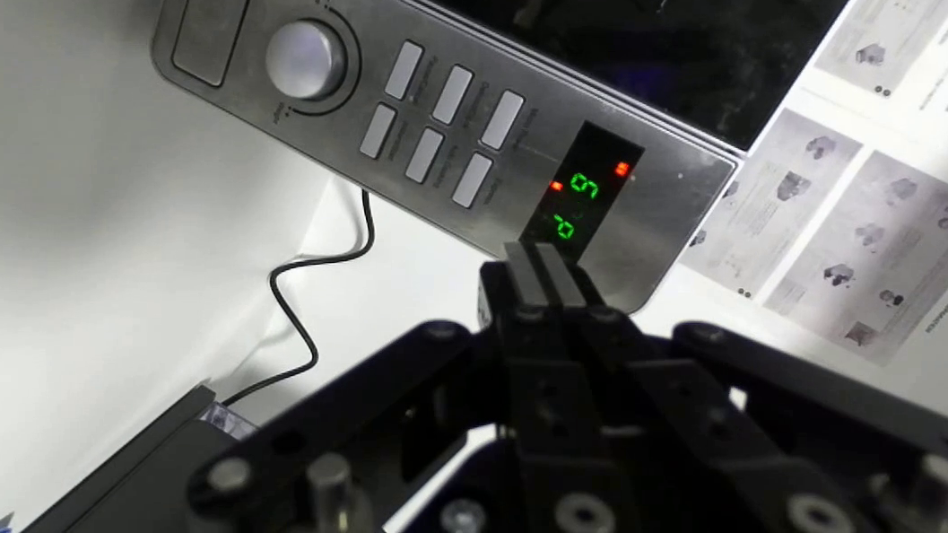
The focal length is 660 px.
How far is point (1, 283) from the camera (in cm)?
30.8
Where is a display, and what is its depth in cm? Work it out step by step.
Location: (598, 176)
Opposite edges: (553, 178), (609, 209)
Span in the image = √((609 − 553)² + (209 − 178)²) = 64 px
Actual span ≈ 2.4 cm
Depth = focal length × actual span / span in the image = 660 × 2.4 / 64 = 24.8 cm
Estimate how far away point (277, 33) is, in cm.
25.8
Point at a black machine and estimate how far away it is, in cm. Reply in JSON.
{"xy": [147, 467], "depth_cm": 56.2}
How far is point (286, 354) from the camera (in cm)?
82.1
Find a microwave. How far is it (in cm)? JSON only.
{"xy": [680, 200], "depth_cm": 23.6}
